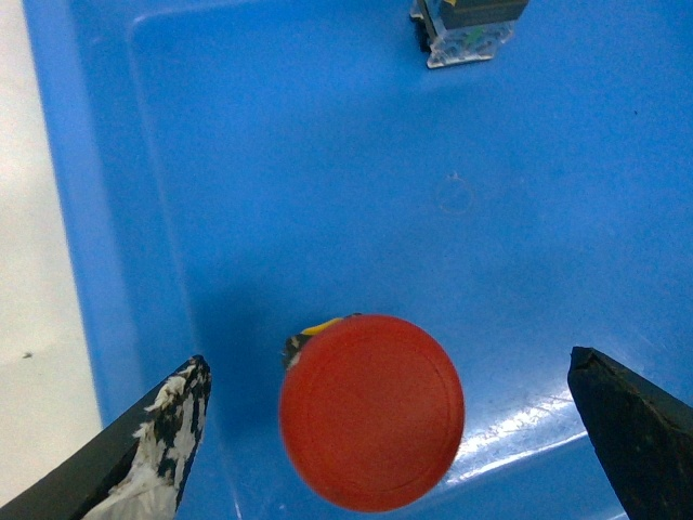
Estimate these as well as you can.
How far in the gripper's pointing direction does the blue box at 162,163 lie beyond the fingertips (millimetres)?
87 millimetres
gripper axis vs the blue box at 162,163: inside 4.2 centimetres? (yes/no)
No
